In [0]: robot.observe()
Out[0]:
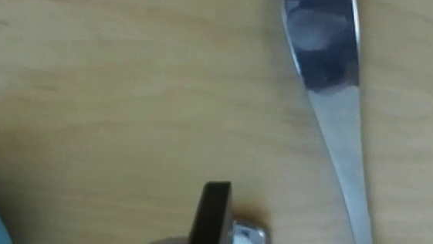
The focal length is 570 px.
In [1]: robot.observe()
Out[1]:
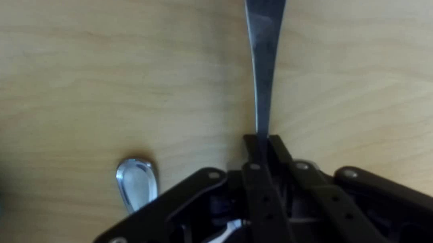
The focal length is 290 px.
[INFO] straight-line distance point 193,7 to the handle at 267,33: 4.0 cm
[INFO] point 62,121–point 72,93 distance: 2.0 cm
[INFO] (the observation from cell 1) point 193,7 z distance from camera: 15.2 cm
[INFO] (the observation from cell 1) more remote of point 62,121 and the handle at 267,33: Point 62,121
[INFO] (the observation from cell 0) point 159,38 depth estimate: 20.1 cm
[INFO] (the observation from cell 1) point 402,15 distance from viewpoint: 15.5 cm
